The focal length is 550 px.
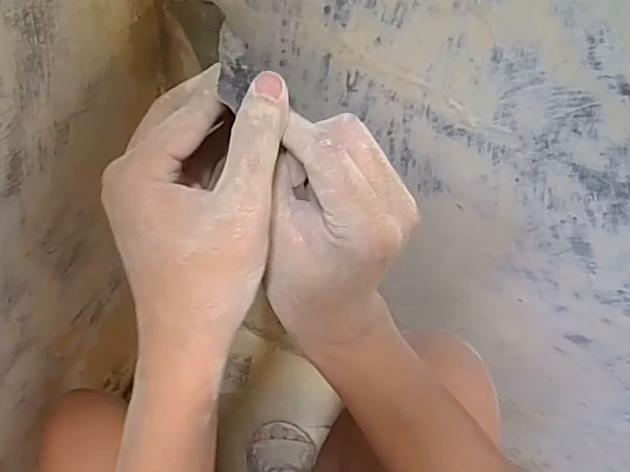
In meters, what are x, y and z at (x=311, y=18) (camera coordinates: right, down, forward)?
(0.002, -0.106, 0.257)

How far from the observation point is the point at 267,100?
24.4 cm

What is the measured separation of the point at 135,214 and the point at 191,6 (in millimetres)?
129

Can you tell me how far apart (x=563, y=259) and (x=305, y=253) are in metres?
0.173

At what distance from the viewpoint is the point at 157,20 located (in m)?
0.293

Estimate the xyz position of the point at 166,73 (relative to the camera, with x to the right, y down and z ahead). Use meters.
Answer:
(-0.094, -0.108, 0.342)

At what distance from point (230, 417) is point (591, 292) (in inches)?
27.35

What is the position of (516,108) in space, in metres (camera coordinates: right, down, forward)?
(0.097, -0.060, 0.246)

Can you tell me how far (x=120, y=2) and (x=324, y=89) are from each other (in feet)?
0.390

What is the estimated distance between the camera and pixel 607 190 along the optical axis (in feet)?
0.837

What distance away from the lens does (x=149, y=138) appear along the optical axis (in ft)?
0.775

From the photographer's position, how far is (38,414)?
45.2 centimetres

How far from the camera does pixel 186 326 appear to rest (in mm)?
227

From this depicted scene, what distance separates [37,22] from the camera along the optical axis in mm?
198

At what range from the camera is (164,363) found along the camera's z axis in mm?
231

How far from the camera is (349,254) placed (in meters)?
0.252
